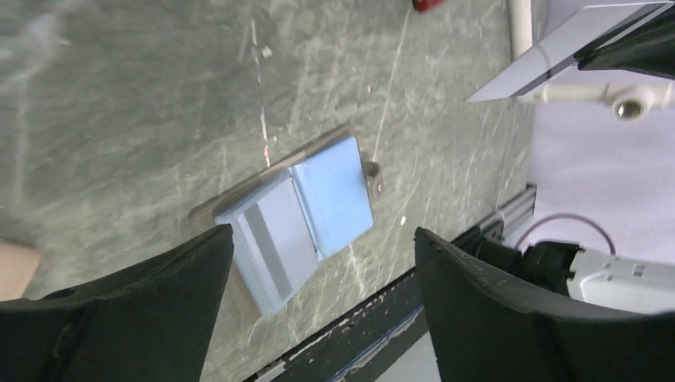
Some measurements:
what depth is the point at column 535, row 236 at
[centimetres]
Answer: Somewhere near 77.4 cm.
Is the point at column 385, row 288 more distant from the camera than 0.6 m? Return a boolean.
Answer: false
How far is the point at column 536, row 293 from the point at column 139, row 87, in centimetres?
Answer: 20.9 cm
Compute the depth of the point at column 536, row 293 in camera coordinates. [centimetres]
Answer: I'd estimate 8.0 cm.
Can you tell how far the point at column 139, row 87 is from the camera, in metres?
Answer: Its depth is about 0.190 m.
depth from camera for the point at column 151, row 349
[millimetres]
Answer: The camera is 85 mm from the point at column 151, row 349.
